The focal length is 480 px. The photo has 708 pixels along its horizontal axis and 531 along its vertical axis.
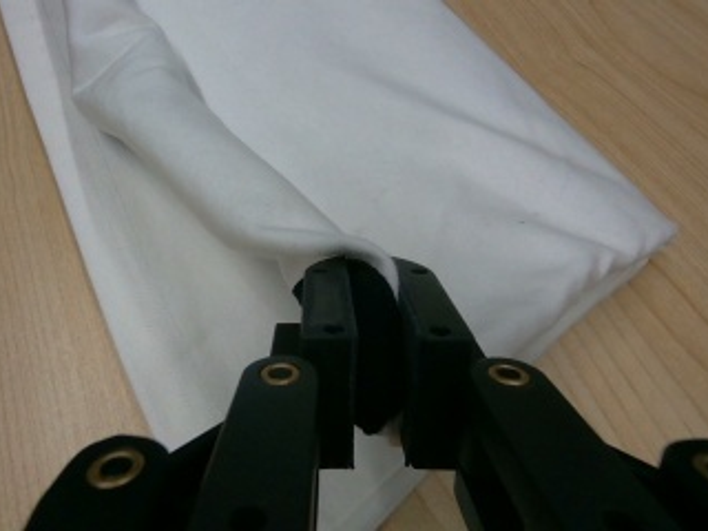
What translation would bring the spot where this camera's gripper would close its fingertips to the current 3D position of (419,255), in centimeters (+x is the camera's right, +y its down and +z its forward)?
(2.2, -1.2, 5.7)

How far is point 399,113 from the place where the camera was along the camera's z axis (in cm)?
19.9

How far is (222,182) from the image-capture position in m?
0.133

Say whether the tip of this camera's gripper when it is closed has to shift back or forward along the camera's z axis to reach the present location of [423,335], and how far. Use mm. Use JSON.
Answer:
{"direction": "back", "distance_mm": 35}

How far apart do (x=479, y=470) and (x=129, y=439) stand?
0.161ft

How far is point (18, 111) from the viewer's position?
0.621 ft

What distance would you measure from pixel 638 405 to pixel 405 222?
0.095m

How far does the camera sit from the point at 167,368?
134mm

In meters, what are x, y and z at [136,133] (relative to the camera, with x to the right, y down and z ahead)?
(-0.074, -0.044, 0.157)

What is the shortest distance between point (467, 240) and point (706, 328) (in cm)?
8.8

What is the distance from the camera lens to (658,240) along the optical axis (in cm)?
18.0

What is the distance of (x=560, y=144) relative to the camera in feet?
0.650

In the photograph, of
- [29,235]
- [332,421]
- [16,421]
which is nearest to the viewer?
[332,421]

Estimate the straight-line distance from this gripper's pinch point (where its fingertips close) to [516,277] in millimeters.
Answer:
72

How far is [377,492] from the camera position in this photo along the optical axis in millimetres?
113

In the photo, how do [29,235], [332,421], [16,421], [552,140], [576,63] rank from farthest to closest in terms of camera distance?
1. [576,63]
2. [552,140]
3. [29,235]
4. [16,421]
5. [332,421]

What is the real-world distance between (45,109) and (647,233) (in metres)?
0.237

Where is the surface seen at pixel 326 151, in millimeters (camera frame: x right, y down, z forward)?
(-11, -45, 190)

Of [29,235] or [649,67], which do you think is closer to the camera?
[29,235]

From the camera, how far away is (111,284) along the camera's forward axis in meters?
0.153

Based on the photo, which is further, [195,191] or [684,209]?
[684,209]

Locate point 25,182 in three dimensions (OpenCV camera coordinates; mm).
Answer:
(-125, -32, 172)

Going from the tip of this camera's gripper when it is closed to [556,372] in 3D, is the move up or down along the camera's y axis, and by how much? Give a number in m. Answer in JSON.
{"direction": "down", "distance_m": 0.026}

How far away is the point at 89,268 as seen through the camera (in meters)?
0.156

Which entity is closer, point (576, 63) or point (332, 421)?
point (332, 421)

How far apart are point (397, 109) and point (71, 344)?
149mm

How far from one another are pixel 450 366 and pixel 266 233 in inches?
2.39
